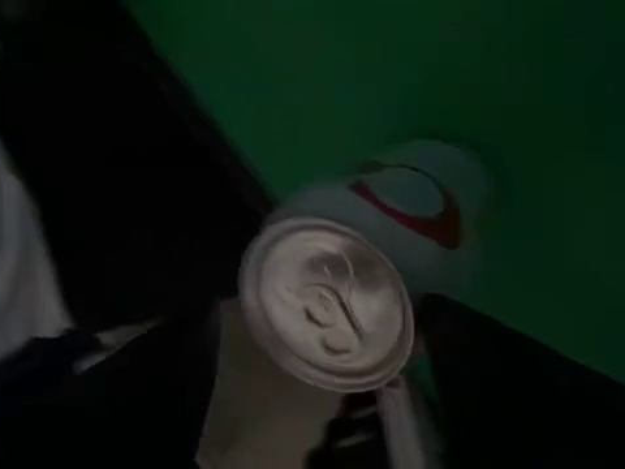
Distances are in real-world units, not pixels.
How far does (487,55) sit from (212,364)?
0.562 feet

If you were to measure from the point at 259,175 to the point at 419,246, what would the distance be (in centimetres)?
16.1

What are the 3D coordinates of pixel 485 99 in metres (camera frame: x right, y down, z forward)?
(0.076, -0.060, 0.194)

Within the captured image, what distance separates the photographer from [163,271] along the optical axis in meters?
0.328

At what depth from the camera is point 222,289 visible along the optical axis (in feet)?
1.012

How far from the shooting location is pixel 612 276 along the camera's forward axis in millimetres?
198

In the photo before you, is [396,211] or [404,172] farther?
[404,172]

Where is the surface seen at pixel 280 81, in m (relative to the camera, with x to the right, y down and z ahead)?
(-0.018, -0.085, 0.234)

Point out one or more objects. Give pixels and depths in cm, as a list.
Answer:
- loose can (331, 306): 11.7 cm

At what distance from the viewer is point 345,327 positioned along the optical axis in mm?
117

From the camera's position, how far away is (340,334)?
0.118 meters

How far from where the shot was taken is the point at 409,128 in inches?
8.39

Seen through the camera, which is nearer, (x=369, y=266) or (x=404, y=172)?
(x=369, y=266)

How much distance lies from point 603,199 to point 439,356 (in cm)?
13.7

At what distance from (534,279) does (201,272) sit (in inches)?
8.39

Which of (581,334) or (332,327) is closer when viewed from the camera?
(332,327)

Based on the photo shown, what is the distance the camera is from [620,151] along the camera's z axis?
0.180 m

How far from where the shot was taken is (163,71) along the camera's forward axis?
26.5 centimetres
